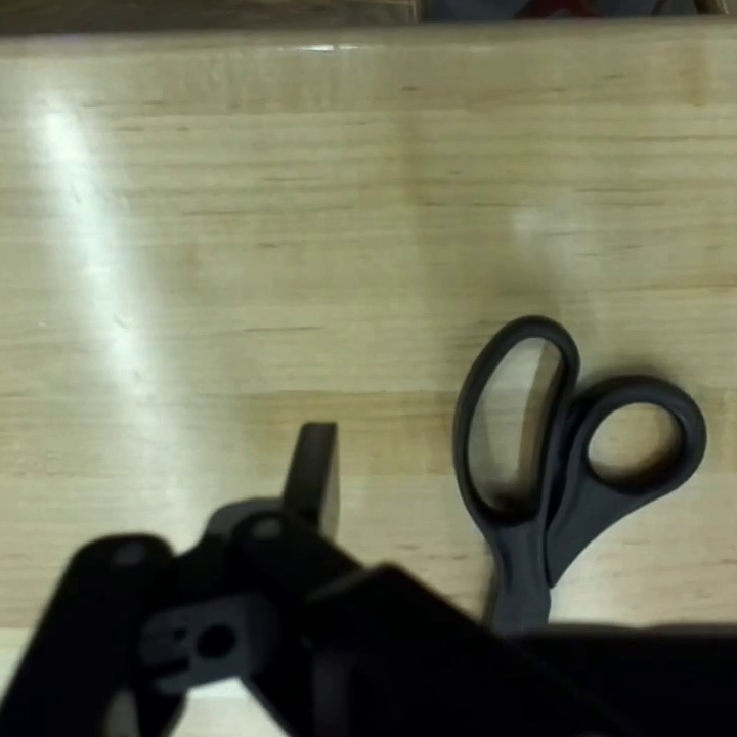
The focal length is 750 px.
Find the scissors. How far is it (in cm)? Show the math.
Location: (540, 533)
Edge pixels: (463, 386), (606, 528)
Apparent size = √((606 - 463)² + (528 - 386)²) = 202 px
True size ≈ 6.1 cm
Depth = focal length · true size / apparent size = 750 · 6.1 / 202 = 22.6 cm
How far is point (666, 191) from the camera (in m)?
0.203
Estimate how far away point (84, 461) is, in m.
0.229
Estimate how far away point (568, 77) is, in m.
0.196
